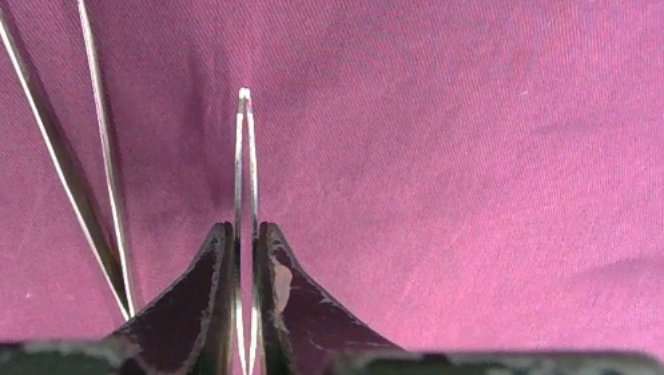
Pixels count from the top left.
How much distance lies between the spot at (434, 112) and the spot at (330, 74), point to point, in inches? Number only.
1.2
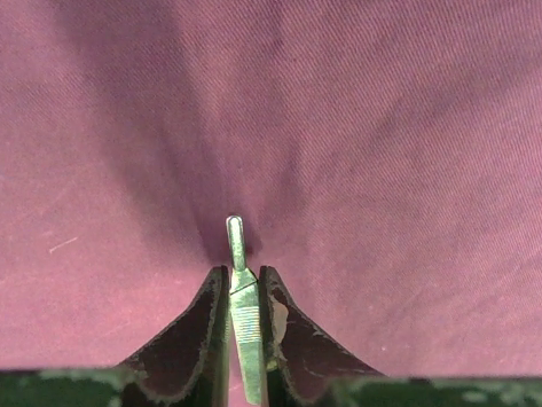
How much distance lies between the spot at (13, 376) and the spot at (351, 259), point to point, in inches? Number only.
5.5
